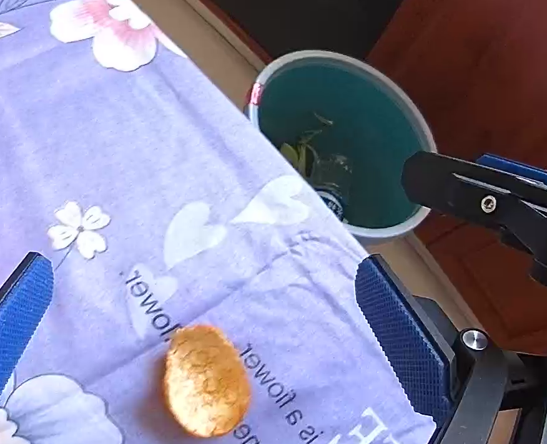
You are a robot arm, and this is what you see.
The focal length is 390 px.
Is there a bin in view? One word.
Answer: Yes
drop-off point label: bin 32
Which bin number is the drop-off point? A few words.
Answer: Bin 32
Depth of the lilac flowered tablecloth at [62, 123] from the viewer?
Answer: 23.9 cm
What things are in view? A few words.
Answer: Golden snack, floral tablecloth, bin with trash, gripper jaws
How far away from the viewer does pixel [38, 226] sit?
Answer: 20.9 cm
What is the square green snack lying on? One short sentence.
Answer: The snack is oval and golden-orange, not square and green, and it lies on the tablecloth.
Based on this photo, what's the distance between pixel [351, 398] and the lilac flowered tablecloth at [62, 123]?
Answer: 28.0 cm
